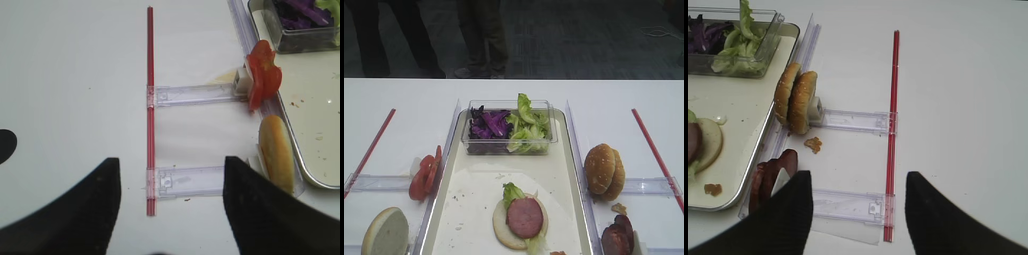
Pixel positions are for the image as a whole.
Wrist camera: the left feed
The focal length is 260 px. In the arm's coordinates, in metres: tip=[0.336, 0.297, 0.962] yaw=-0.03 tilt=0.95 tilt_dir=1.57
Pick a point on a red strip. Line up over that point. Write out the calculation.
Red strip: at (151, 106)
Where the gripper would land: (176, 239)
Gap right in the image ≈ -0.035 m
Gap up in the image ≈ 0.185 m
Image right, in the arm's axes = (cos(yaw), sin(yaw)) = (cos(-0.03), sin(-0.03)) = (1.000, -0.030)
Image up, in the arm's axes = (-sin(yaw), cos(yaw)) = (0.030, 1.000)
Move = gap right · image right + gap up · image up = -0.035 · (1.000, -0.030) + 0.185 · (0.030, 1.000) = (-0.029, 0.186) m
Target = tip + move = (0.336, 0.297) + (-0.029, 0.186) = (0.307, 0.483) m
Distance to move = √((-0.029)² + 0.186²) = 0.188 m
Lined up before moving (within 0.02 m)? 0.188 ≥ 0.02, so no
